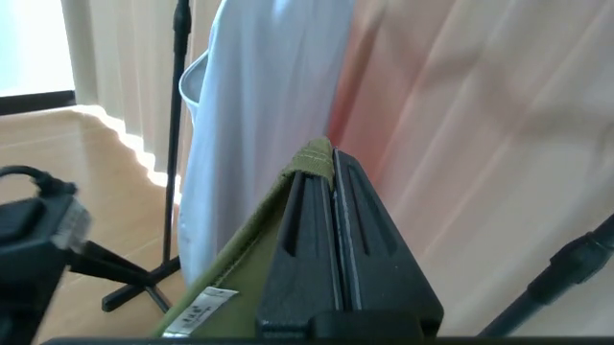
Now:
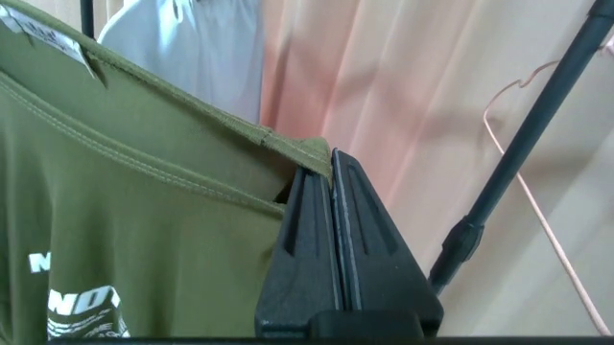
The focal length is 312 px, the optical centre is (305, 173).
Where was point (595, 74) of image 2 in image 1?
out of view
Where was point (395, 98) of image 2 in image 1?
[498, 87]
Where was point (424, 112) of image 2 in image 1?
[531, 106]
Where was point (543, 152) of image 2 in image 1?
out of view
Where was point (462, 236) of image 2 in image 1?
[584, 256]
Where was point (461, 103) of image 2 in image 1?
[583, 99]
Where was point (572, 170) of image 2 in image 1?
out of view
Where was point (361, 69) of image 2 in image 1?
[461, 51]
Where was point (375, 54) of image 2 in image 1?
[481, 34]
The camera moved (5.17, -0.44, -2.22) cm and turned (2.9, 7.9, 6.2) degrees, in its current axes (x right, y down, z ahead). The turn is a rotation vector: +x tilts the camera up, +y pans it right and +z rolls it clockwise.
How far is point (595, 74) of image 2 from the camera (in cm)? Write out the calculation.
In image 1: out of view, so can't triangulate
Estimated depth: about 40.0 cm
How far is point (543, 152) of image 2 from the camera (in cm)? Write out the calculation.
In image 1: out of view, so can't triangulate
Estimated depth: about 45.4 cm
